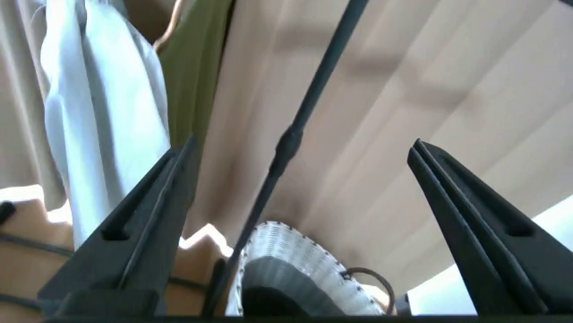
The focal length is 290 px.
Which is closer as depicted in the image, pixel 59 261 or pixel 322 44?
pixel 322 44

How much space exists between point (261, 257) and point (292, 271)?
11.2 cm

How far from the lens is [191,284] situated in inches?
40.79

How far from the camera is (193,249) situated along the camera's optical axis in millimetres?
1111

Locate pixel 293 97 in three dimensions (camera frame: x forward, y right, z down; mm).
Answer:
(729, 21, -161)

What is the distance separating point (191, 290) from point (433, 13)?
3.529ft

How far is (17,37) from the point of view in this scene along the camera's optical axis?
0.61 metres

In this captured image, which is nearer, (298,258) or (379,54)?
(379,54)

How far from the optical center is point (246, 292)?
0.96 meters

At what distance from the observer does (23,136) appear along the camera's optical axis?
32.10 inches

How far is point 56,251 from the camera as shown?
91.7 cm

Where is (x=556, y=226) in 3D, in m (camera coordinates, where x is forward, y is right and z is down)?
(0.772, 0.726, 0.172)

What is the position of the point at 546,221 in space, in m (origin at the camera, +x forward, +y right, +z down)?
(0.794, 0.720, 0.163)

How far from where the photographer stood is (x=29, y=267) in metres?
0.86

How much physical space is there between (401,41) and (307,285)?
0.74 metres

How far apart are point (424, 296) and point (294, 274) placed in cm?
60.3

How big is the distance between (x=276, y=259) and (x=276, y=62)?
0.60 m

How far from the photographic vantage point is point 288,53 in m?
0.64

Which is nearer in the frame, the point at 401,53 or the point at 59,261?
the point at 401,53

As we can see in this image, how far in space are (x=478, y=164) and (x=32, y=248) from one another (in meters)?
1.34

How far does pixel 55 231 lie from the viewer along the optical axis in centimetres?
94.6
